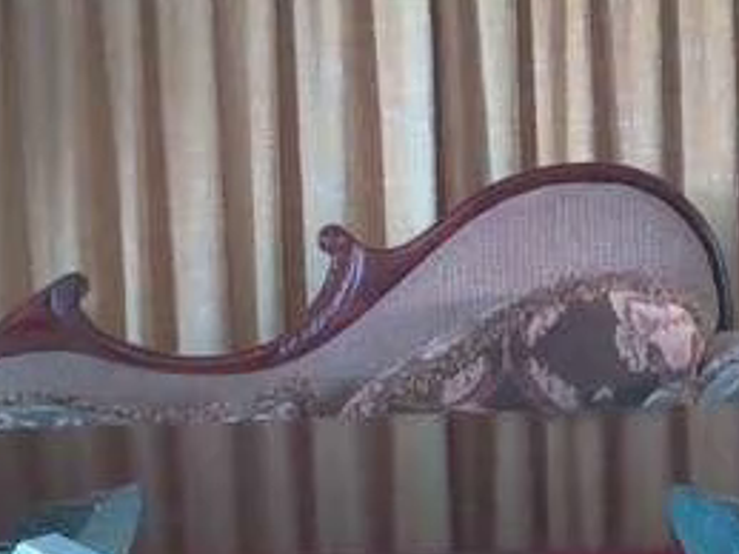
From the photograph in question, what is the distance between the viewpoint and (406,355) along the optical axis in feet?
7.396

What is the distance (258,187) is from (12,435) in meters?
1.770

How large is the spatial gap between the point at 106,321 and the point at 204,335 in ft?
0.846

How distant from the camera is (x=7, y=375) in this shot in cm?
229.1

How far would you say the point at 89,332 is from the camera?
2.362 m

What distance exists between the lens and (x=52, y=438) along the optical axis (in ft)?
3.657

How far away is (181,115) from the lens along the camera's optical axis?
285.1 cm

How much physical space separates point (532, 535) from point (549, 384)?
1.305 m

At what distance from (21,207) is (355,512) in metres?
2.272

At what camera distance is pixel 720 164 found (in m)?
2.869

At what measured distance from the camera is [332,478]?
0.921 meters

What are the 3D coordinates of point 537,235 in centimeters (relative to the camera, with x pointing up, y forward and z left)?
(8.6, 228.2, -34.2)

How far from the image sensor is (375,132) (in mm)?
2867

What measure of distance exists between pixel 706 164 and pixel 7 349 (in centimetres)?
176.6

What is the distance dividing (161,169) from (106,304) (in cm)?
37.6

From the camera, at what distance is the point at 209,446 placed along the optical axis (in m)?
1.040

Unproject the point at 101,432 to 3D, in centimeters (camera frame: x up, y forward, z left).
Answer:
(-15.4, 111.1, 26.7)

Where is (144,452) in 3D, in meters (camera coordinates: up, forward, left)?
(-0.160, 1.025, 0.207)
